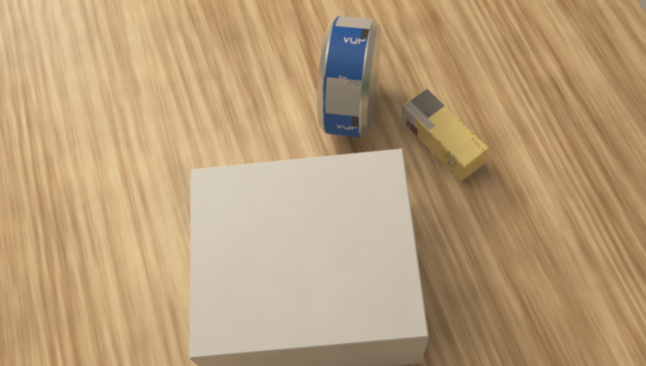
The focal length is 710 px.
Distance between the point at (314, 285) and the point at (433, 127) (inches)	6.5
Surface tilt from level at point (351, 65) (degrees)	21
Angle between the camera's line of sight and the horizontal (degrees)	65
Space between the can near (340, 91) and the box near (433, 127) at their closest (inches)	0.9
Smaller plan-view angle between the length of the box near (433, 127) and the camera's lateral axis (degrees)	52
